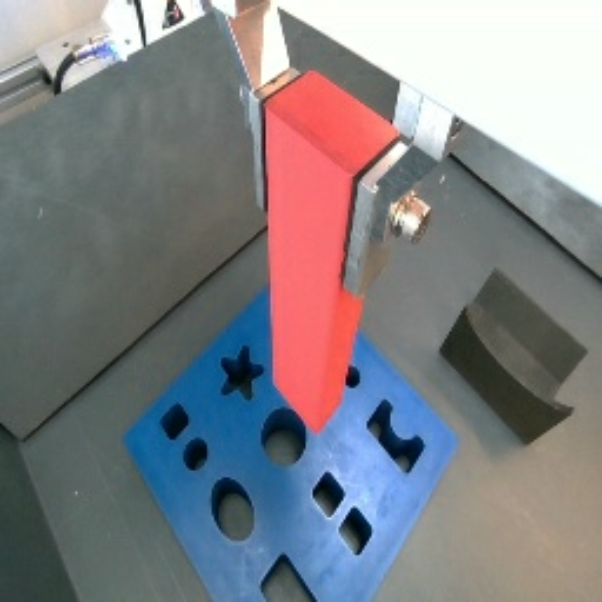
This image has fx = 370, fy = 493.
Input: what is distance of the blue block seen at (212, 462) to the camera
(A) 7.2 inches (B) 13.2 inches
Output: (B)
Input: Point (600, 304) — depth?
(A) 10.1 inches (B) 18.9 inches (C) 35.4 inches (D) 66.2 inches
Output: (B)
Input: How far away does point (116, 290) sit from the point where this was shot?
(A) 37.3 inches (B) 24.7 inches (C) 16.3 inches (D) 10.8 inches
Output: (C)
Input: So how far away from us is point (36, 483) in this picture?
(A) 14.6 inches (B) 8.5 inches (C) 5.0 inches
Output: (A)
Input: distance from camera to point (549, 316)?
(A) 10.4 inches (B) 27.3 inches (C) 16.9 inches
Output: (C)
